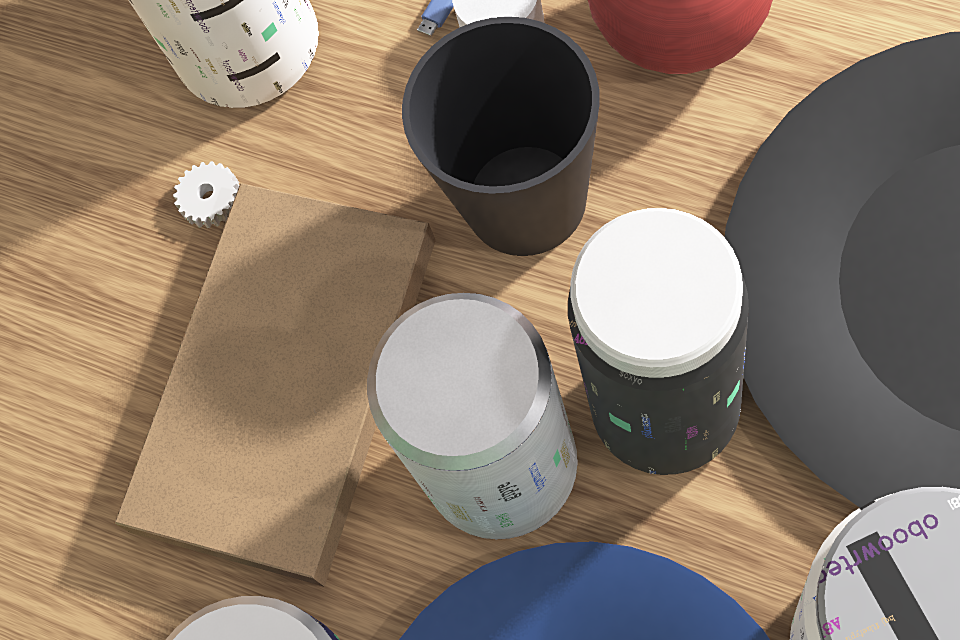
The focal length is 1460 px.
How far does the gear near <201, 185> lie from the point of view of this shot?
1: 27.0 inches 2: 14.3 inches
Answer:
1
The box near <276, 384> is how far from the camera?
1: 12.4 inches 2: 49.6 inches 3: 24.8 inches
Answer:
3
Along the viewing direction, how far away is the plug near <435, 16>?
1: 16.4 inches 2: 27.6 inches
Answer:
2
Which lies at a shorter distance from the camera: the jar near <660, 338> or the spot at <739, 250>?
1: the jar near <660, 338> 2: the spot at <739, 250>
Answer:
1
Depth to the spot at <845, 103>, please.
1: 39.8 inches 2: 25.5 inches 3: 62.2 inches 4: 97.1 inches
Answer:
2
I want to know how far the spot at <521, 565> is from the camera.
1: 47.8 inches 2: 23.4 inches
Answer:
2
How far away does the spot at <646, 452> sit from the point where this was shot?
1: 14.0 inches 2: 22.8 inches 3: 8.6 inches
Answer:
2
